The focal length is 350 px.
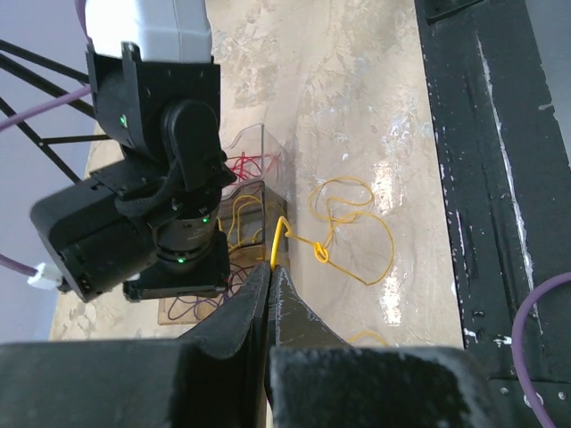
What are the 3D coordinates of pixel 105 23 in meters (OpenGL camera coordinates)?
(-0.103, 0.108, -0.192)

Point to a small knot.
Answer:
(320,254)

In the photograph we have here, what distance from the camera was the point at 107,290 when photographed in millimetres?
227

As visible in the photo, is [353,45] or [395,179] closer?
[395,179]

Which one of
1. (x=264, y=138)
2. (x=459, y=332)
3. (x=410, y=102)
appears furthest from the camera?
(x=264, y=138)

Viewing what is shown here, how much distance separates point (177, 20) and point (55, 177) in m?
0.69

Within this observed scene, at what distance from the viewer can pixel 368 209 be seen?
0.41m

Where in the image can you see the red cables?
(254,164)

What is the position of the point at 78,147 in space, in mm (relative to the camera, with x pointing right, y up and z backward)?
(-477, 155, -772)

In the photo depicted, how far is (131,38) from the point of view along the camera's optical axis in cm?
18.5

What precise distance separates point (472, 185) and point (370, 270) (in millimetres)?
139

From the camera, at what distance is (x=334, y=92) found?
0.48 meters

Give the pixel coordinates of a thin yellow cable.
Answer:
[278,239]

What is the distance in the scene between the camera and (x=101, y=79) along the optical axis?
21.6 cm

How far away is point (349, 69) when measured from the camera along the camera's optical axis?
0.48 metres

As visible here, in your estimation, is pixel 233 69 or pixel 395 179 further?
pixel 233 69

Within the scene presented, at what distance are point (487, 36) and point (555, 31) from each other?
6.3 centimetres

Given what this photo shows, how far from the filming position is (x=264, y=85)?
0.56m

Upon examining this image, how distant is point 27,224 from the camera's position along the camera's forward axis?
2.209 ft

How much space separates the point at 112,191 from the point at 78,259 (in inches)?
1.81

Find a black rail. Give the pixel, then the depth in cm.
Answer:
(482, 178), 35.5 cm
